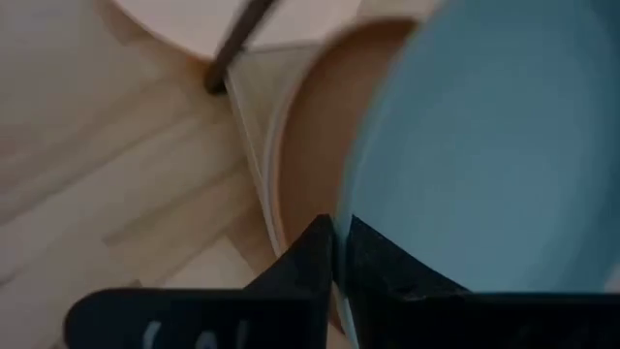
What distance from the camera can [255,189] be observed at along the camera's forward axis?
0.680 ft

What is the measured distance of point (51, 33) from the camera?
6.04 inches

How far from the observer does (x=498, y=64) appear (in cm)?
11.6

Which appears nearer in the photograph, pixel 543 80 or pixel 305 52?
pixel 543 80

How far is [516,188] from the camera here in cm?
14.2

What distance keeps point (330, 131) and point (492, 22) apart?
0.099 m

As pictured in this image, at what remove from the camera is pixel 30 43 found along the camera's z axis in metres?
0.149

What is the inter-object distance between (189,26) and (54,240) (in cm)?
13.7

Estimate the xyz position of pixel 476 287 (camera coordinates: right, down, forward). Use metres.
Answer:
(0.077, 0.052, 0.147)

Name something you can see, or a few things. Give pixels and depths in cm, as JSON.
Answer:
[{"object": "pale plate", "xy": [203, 17], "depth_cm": 19.2}]

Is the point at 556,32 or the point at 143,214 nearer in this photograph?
the point at 556,32

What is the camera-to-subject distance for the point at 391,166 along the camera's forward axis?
110 mm

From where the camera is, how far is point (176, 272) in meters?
0.180

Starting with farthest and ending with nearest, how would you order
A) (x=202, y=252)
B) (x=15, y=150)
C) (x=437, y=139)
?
(x=202, y=252) → (x=15, y=150) → (x=437, y=139)

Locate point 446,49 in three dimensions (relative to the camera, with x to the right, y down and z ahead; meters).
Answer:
(0.044, -0.042, 0.103)

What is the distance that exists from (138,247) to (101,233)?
20 mm

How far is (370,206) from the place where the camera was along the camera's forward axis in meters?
0.110

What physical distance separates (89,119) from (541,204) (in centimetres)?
23.2
